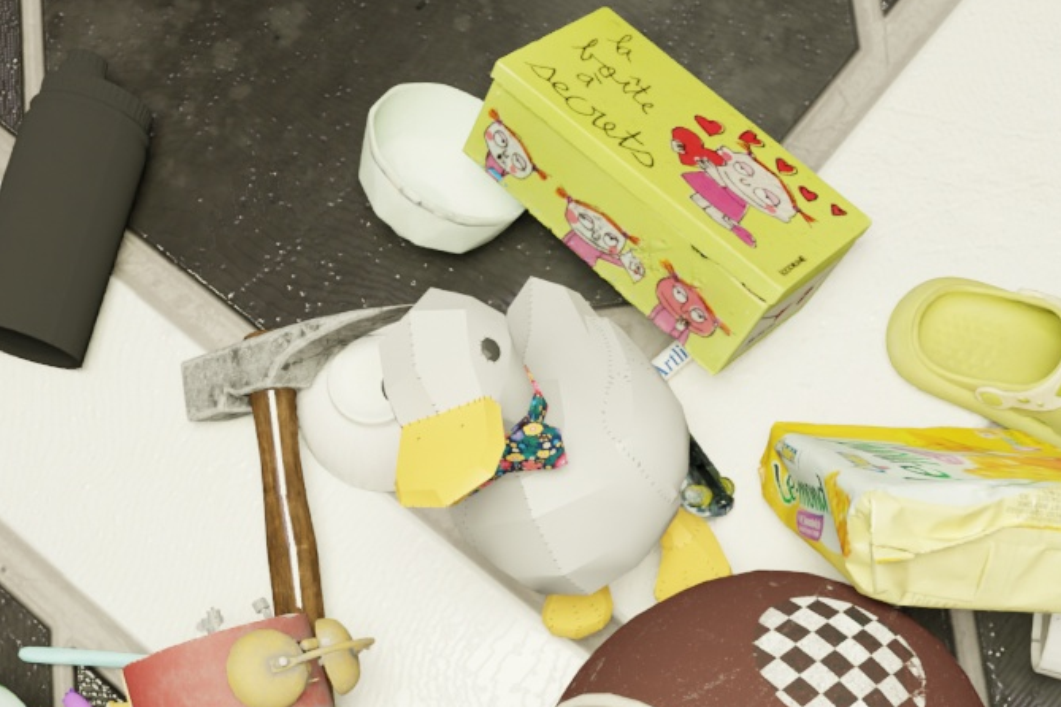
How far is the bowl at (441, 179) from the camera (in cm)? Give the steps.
Endpoints: (443, 84), (443, 252)
Real size ~ 10.8 cm
Size in the image = 252 - 84 = 168 px
Focal length ~ 1460 px
Depth = focal length * real size / size in the image = 1460 * 10.8 / 168 = 93.9 cm
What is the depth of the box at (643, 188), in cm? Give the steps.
Endpoints: (501, 56), (796, 310)
Real size ~ 23.7 cm
Size in the image = sqrt((796 - 501)**2 + (310 - 56)**2) = 389 px
Depth = focal length * real size / size in the image = 1460 * 23.7 / 389 = 89.0 cm
